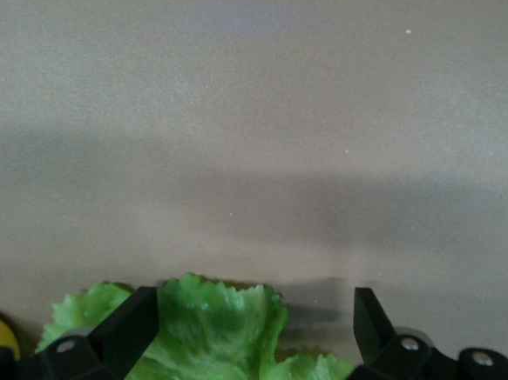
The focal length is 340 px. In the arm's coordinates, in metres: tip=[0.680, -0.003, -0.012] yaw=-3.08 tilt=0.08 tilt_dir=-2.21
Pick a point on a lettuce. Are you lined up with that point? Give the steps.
Lettuce: pixel (209, 328)
Spot straight below the gripper: (258, 295)
Error right in the picture ≈ -0.020 m
Error up in the picture ≈ -0.003 m
Picture right, in the arm's axes = (cos(yaw), sin(yaw)) = (cos(-3.08), sin(-3.08)) = (-0.998, -0.062)
Picture up, in the arm's axes = (-sin(yaw), cos(yaw)) = (0.062, -0.998)
Move = error right * picture right + error up * picture up = -0.020 * (-0.998, -0.062) + (-0.003) * (0.062, -0.998) = (0.020, 0.004) m
New position = tip + move = (0.680, -0.003) + (0.020, 0.004) = (0.700, 0.001) m
Length of the move = sqrt(0.020^2 + 0.004^2) = 0.02040 m
Lined up (within 0.02 m)? 0.02040 >= 0.02, so no
